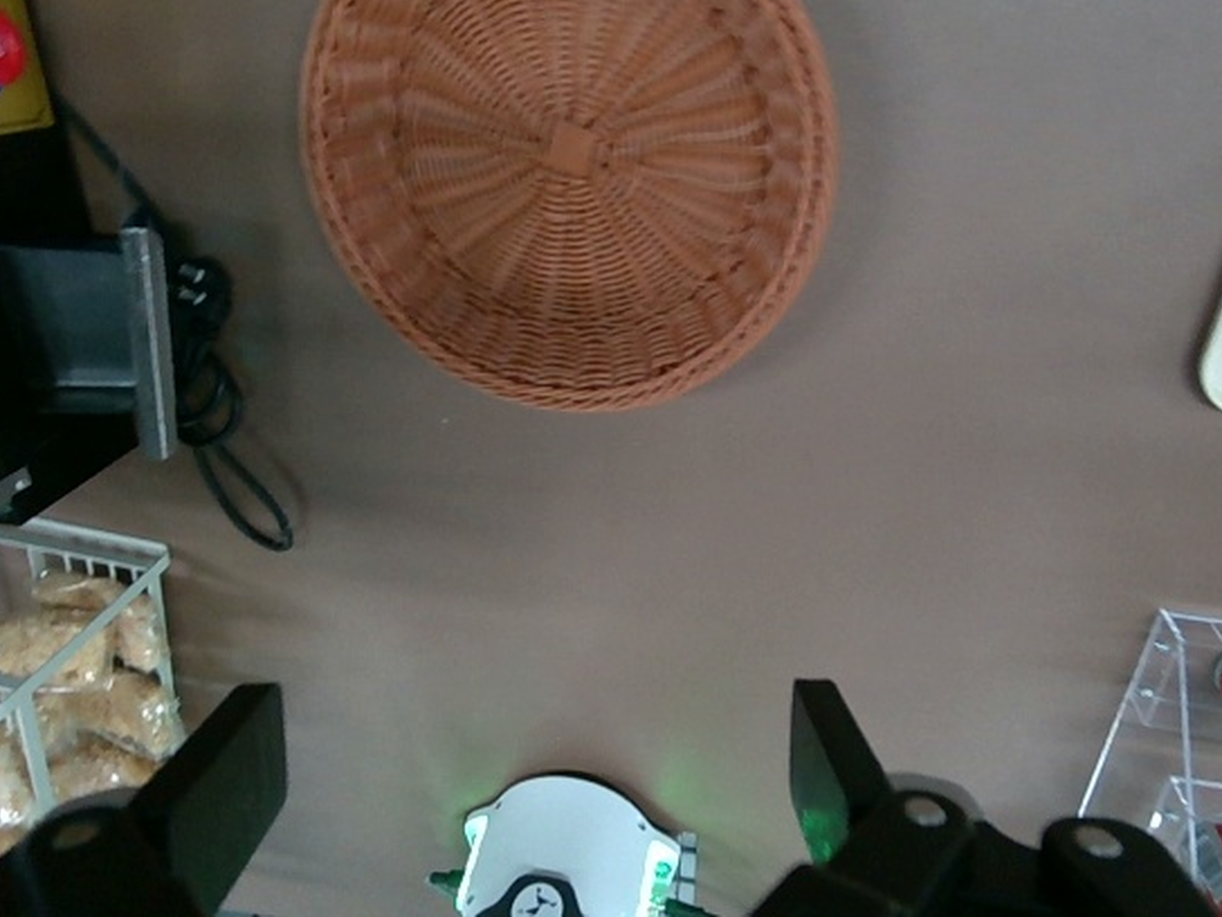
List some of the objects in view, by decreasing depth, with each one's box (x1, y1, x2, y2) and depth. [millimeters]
plastic-wrapped bread: [63, 670, 182, 762], 702 mm
plastic-wrapped bread: [49, 737, 157, 802], 693 mm
plastic-wrapped bread: [34, 571, 168, 672], 683 mm

